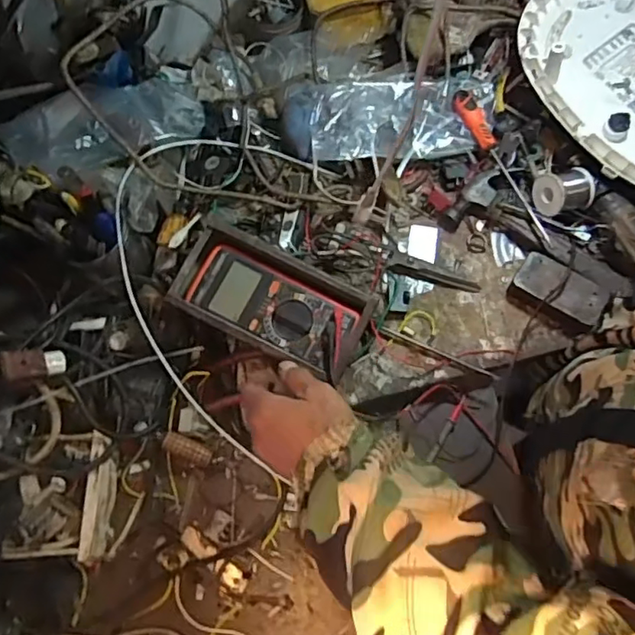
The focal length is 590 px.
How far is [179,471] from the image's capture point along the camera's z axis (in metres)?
0.658

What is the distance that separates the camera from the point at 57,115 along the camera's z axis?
0.668 m

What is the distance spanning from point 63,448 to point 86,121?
13.96 inches

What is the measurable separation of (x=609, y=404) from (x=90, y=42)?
25.27 inches

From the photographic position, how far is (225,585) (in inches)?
24.18

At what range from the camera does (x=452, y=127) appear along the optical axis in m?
0.722

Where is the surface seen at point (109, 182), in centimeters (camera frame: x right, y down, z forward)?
(-22.8, -15.1, 65.7)

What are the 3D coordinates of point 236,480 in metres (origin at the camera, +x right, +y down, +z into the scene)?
(-0.086, 0.174, 0.649)

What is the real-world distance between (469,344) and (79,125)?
0.503 m

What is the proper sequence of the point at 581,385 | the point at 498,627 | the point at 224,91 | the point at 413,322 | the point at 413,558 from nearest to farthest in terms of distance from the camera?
the point at 498,627 < the point at 413,558 < the point at 581,385 < the point at 413,322 < the point at 224,91

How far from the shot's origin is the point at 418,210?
2.354 feet

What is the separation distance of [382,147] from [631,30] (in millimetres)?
350

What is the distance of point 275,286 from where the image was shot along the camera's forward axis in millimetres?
629

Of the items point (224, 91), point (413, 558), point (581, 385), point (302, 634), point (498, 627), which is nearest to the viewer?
point (498, 627)

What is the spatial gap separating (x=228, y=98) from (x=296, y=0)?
180 millimetres

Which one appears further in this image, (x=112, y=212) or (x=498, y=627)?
(x=112, y=212)

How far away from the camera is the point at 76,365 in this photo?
64.1 centimetres

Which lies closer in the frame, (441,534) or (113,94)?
(441,534)

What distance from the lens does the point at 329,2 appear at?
0.744 meters

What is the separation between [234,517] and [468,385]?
292mm

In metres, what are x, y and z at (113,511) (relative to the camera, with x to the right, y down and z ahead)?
(-0.212, 0.202, 0.643)

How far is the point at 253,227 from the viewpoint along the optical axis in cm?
72.2

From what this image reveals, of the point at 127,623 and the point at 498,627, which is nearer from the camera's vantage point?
the point at 498,627
